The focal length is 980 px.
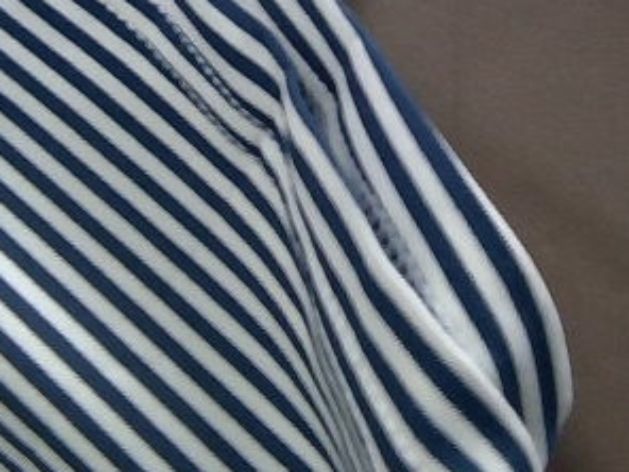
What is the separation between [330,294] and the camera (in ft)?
0.551

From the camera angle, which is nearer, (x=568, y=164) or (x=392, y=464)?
(x=392, y=464)

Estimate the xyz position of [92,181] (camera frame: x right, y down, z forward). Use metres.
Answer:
(-0.042, -0.010, 0.185)

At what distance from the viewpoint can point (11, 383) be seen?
0.184 metres

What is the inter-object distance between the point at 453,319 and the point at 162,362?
0.056m

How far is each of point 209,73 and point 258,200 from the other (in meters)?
0.025

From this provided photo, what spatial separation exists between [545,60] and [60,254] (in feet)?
0.326

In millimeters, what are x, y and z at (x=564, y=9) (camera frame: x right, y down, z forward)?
(49, -44, 187)

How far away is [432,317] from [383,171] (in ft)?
0.087

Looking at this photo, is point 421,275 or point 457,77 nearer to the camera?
point 421,275

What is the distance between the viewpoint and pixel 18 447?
18.8 centimetres

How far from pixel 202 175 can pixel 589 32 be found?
7.9 cm

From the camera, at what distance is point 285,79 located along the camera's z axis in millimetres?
174

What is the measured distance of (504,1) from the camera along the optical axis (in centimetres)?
18.8

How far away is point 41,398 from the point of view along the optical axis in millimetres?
183

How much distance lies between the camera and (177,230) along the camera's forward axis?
0.184 meters

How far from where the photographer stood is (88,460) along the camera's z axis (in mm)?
185

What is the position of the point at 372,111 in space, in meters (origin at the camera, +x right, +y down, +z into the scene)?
(0.010, -0.022, 0.170)

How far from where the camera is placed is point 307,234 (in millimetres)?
172

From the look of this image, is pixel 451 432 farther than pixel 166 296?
No
